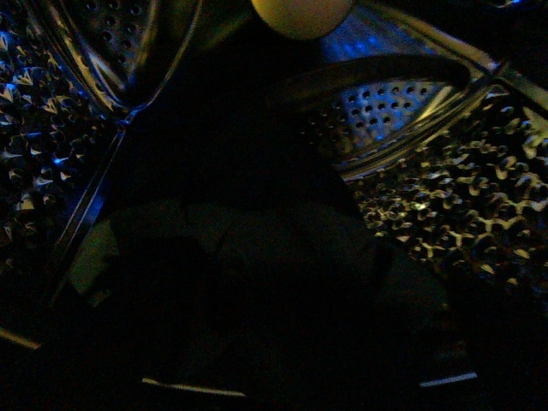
> how much distance between gripper fingers and the clothes at (x=249, y=258)
Estimated at 12.0 cm.
